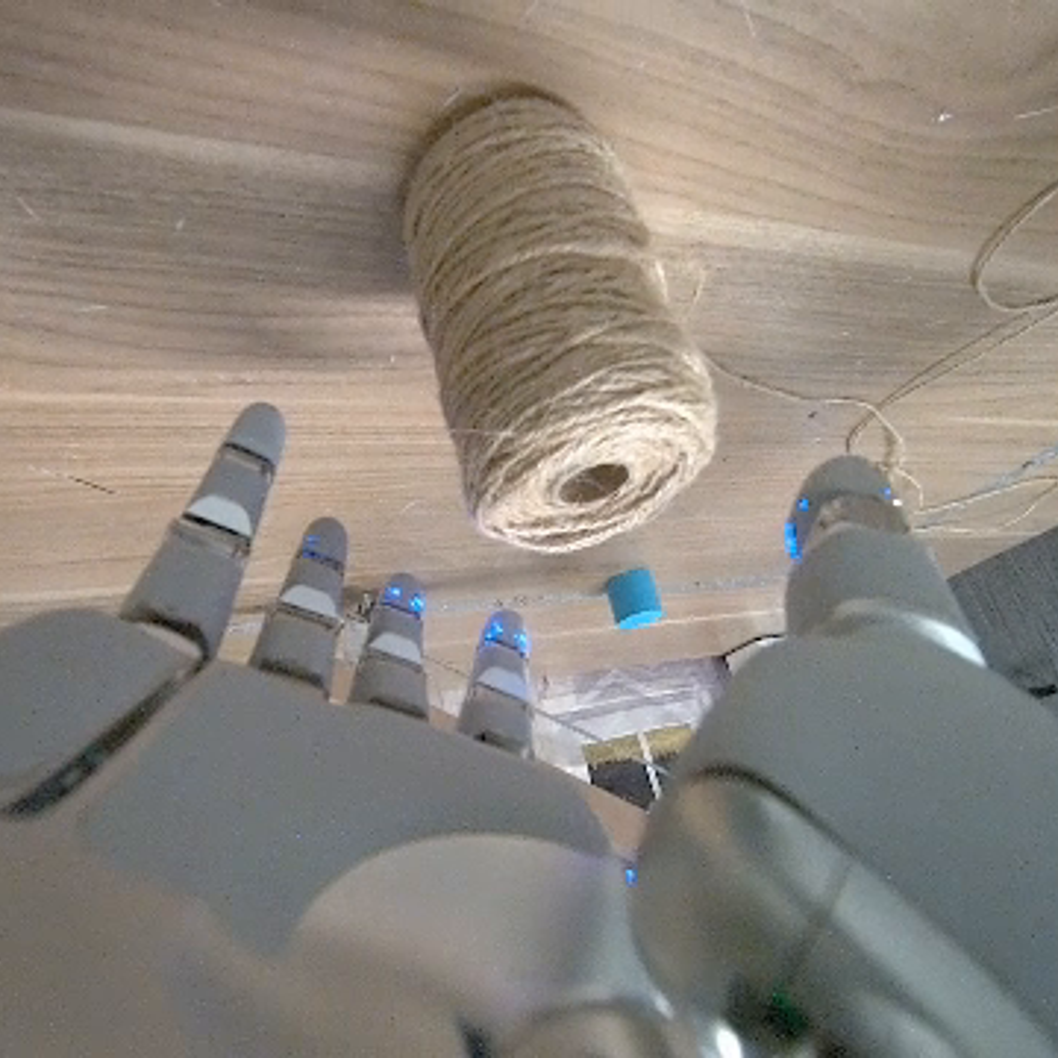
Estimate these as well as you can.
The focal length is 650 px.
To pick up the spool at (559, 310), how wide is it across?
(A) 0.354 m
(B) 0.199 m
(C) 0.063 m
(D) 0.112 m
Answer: C
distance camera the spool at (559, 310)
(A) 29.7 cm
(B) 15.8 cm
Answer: B
